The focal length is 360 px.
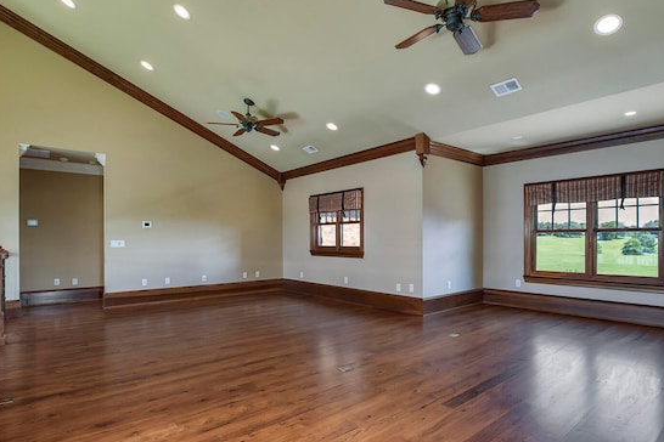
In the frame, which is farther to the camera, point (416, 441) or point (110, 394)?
point (110, 394)

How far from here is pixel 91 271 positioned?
7764 millimetres

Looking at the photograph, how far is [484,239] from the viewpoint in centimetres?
697

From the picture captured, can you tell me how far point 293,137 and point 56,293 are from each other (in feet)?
18.6

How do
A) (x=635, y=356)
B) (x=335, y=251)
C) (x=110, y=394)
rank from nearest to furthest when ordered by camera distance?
1. (x=110, y=394)
2. (x=635, y=356)
3. (x=335, y=251)

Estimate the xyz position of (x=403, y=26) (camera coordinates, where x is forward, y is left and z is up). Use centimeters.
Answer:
(392, -77, 208)

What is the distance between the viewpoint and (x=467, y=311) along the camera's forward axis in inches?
239

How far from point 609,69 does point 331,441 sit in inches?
172

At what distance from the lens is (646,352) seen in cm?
379

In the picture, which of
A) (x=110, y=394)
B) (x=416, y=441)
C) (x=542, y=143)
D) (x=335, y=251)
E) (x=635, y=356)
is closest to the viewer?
(x=416, y=441)

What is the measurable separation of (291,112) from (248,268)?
3.87m

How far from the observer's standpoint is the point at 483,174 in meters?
7.08

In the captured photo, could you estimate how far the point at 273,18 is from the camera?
14.3ft

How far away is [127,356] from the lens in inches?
155

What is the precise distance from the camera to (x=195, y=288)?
764 centimetres

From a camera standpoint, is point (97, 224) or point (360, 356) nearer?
point (360, 356)

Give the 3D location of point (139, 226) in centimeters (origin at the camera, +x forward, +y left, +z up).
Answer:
(708, 369, -12)

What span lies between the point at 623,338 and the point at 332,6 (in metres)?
5.28

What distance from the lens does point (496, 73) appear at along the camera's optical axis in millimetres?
4134

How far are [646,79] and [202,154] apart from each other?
24.0 ft

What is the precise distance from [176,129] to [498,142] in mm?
6176

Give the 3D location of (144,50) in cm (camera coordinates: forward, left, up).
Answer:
(591, 294, 267)
